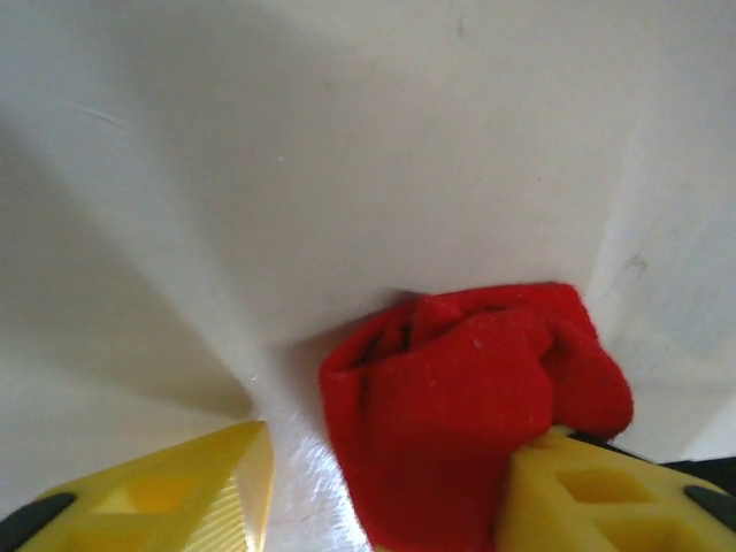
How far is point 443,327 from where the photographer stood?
8.1 centimetres

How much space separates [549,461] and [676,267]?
79 millimetres

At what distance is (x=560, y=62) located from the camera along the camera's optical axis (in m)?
0.067

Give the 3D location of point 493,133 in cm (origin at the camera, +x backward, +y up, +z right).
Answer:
(-7.0, 2.2, 2.0)

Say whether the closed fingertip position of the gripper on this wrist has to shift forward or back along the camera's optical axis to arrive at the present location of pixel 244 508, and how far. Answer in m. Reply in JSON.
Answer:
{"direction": "back", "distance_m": 0.017}

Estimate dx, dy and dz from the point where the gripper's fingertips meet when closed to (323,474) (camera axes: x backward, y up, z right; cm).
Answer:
(-2.0, -1.5, -1.3)

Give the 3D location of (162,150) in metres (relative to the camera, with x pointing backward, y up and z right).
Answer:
(-0.053, 0.015, -0.024)

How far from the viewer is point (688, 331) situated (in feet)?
0.494

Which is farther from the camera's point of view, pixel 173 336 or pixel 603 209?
pixel 603 209

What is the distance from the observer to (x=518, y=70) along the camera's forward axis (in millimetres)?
65

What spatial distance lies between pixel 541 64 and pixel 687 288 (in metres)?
0.099

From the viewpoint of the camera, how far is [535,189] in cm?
8.1

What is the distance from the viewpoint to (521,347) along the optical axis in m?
0.079

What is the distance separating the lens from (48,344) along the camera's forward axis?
62 millimetres

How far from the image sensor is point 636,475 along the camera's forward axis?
67mm

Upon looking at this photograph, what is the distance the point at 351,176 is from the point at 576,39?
0.039 m

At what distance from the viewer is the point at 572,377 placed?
0.100 m

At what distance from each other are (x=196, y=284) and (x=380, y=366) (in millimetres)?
33

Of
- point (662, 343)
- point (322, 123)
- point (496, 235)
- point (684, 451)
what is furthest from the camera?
point (684, 451)

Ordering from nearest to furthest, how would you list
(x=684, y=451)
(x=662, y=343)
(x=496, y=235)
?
(x=496, y=235) → (x=662, y=343) → (x=684, y=451)

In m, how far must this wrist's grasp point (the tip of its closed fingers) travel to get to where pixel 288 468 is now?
0.026

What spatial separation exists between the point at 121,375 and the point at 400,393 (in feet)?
0.145

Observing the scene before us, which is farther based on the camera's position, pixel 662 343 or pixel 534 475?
pixel 662 343

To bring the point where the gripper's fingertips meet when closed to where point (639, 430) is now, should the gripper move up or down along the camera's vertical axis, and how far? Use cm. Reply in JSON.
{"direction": "down", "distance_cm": 3.5}

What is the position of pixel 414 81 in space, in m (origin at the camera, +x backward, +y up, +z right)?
(-0.060, 0.026, 0.006)

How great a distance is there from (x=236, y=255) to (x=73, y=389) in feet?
0.109

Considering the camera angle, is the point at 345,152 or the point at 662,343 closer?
the point at 345,152
